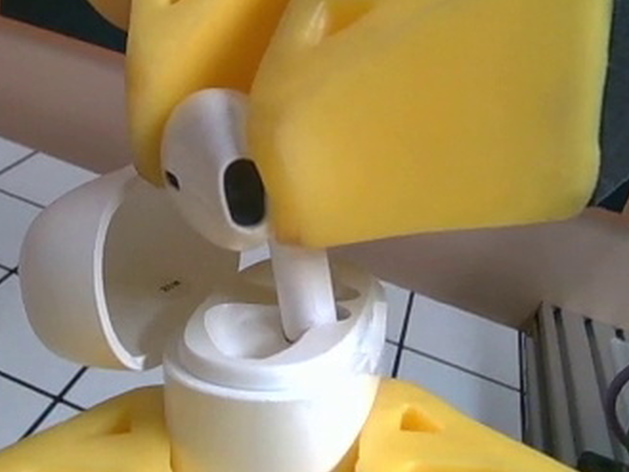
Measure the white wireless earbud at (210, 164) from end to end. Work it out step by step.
Real size ≈ 1.5 cm
Endpoints: (196, 94), (228, 247)
Apparent size = sqrt((228 - 196)^2 + (247 - 94)^2) = 156 px
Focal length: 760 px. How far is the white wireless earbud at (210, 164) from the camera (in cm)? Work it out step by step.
Distance from the camera = focal length * real size / apparent size = 760 * 1.5 / 156 = 7.3 cm
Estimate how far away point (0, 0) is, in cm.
80.8
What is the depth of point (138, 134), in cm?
7.6
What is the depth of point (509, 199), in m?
0.075
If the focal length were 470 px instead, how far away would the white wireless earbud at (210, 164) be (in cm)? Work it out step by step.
Distance from the camera = focal length * real size / apparent size = 470 * 1.5 / 156 = 4.5 cm
